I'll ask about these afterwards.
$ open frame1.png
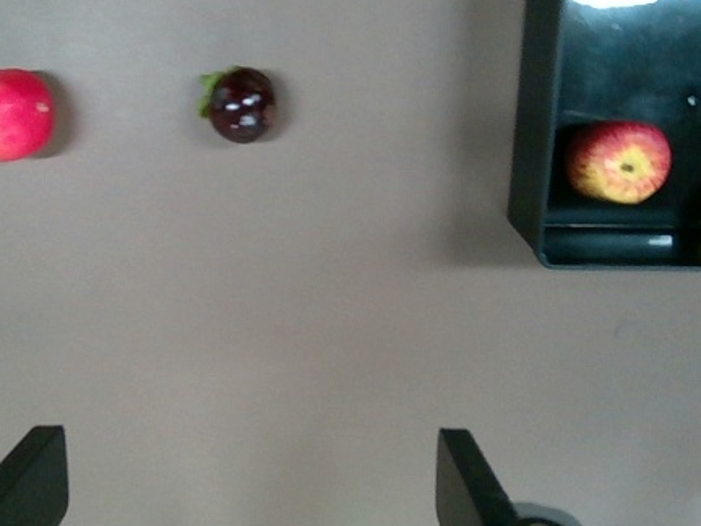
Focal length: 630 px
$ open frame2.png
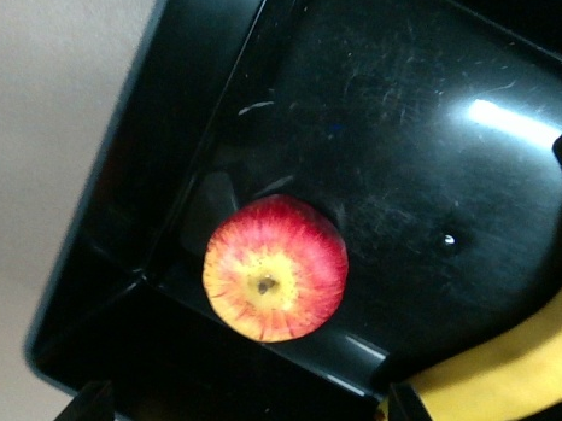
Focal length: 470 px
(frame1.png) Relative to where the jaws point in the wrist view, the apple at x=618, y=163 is 0.080 meters up.
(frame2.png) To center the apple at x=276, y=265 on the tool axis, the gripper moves 0.009 meters to the right and 0.043 meters up.
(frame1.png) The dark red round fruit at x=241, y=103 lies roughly 0.372 meters from the fingertips.
